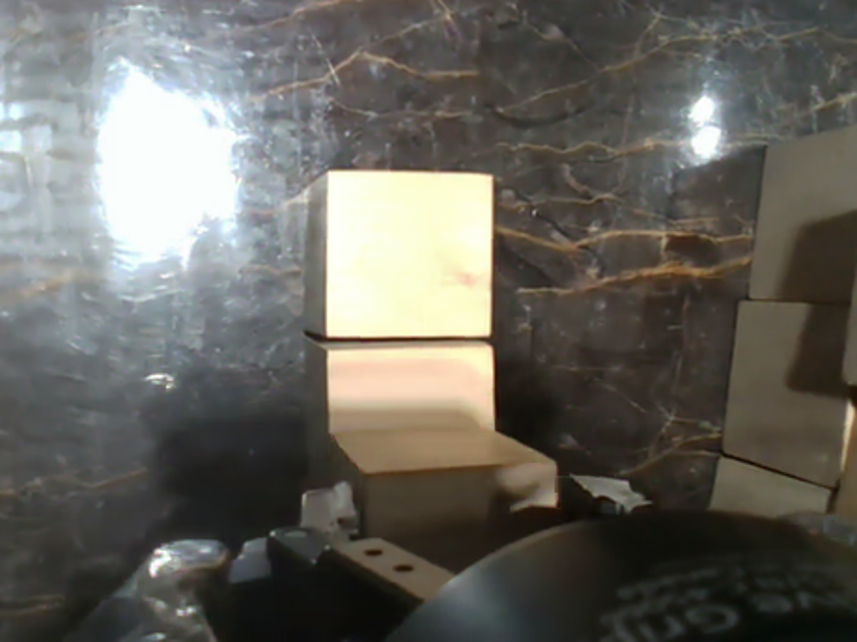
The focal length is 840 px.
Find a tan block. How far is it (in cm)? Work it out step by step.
Position in the image: (788, 390)
Edges: (780, 471), (799, 304)
Size in pixels = √((799 − 780)² + (471 − 304)²) = 168 px
Actual size ≈ 5.7 cm
Distance = focal length × actual size ÷ size in pixels = 840 × 5.7 ÷ 168 = 28.5 cm
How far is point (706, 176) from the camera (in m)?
0.32
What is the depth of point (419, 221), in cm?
24.6
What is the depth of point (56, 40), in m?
0.27
